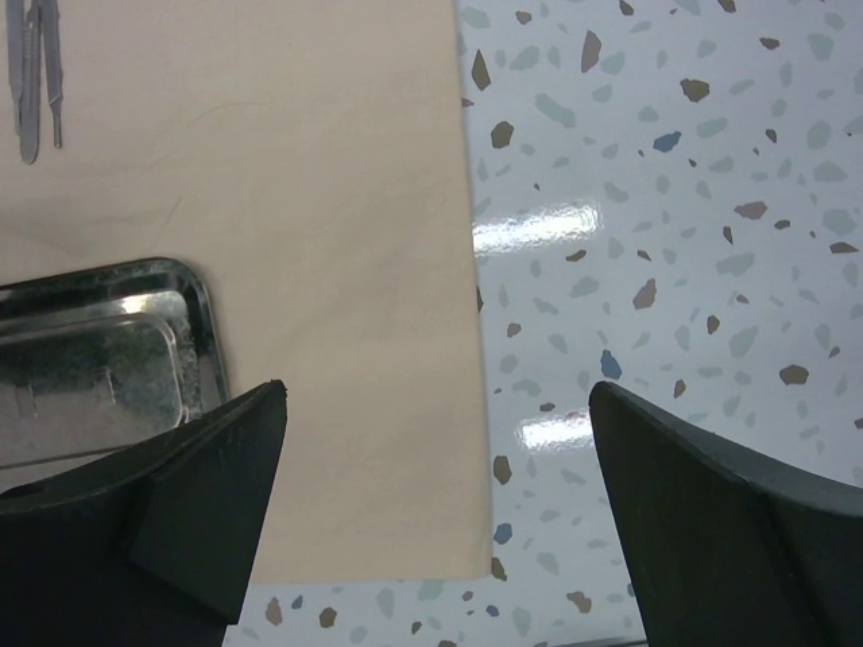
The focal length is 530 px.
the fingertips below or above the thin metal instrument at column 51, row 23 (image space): Below
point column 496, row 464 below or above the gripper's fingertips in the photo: Below
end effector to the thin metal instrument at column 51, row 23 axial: 0.315 m
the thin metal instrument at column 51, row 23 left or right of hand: Left
